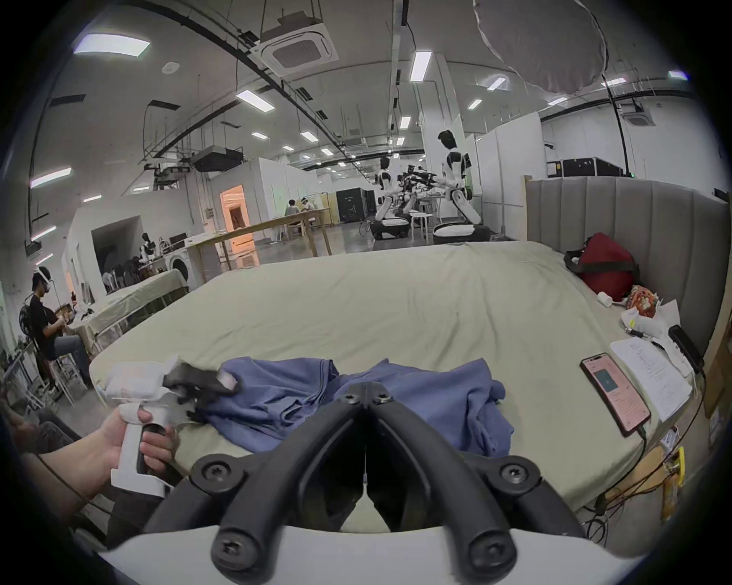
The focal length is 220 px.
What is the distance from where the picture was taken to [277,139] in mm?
6754

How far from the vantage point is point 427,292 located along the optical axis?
582mm

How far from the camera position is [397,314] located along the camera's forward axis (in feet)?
1.630

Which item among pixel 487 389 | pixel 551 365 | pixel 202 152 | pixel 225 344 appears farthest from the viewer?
pixel 202 152

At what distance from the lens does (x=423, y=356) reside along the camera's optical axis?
13.77 inches

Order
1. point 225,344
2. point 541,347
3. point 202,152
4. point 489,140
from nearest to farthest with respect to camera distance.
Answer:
point 541,347, point 225,344, point 489,140, point 202,152

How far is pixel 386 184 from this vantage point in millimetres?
3510

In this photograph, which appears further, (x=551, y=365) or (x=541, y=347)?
(x=541, y=347)

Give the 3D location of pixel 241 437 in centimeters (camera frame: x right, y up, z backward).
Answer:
(-16.9, -19.6, -21.9)

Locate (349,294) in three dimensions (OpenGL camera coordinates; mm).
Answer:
(-49, -6, -643)

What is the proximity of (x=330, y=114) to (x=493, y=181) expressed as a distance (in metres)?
7.403

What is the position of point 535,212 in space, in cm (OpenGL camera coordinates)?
(88.2, 41.9, -85.5)

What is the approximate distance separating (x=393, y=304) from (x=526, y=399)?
0.379m

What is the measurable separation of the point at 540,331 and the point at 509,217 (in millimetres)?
3163

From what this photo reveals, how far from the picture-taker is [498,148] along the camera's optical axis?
7.798ft

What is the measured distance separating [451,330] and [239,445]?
411mm

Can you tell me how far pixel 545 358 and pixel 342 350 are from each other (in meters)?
0.369

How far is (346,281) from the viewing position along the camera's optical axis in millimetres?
766

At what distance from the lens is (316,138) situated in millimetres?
6302

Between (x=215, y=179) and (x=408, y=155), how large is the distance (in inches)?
288.45

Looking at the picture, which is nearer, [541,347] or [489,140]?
[541,347]

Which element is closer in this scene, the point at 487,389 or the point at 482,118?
the point at 487,389

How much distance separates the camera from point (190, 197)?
5.573 m
